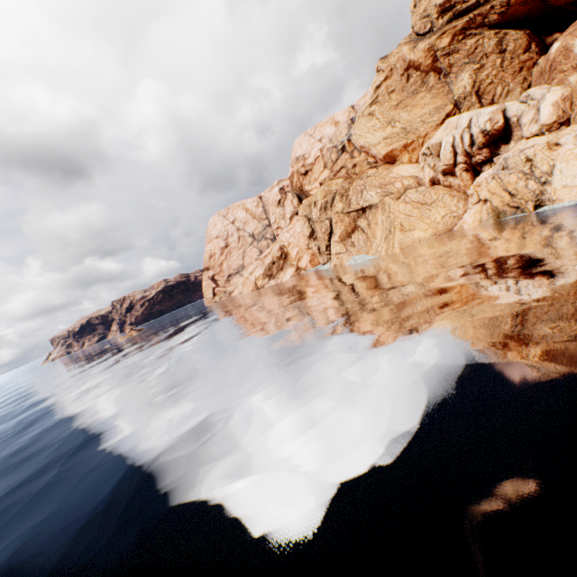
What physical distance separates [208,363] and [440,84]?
159 ft

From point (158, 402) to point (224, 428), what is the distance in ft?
30.2

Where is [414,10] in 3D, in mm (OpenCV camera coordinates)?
(17642, -39014, 40469)

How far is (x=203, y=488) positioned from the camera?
9.36 m

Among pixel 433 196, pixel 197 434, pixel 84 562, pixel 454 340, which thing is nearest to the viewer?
pixel 84 562

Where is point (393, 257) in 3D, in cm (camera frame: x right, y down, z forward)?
(1336, -396, 3669)

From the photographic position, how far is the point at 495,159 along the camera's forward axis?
36094mm

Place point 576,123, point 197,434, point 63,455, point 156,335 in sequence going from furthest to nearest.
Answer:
point 156,335 > point 576,123 > point 63,455 > point 197,434

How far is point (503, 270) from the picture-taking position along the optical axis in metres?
17.2

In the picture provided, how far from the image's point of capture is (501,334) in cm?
1088

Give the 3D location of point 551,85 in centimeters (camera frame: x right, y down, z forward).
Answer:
(2690, -2081, 2953)

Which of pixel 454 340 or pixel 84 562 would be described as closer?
pixel 84 562

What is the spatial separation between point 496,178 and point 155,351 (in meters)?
47.7

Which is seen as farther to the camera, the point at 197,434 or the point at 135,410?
the point at 135,410

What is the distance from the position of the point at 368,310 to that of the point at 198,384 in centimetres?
1268

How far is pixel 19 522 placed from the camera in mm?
11906

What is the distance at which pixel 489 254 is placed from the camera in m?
21.2

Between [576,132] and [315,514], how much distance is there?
3852cm

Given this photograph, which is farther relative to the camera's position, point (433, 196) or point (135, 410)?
point (433, 196)

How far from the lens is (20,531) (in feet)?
36.8

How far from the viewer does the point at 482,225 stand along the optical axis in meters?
33.0

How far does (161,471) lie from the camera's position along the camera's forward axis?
11.2m

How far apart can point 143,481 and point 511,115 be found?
48.1 m
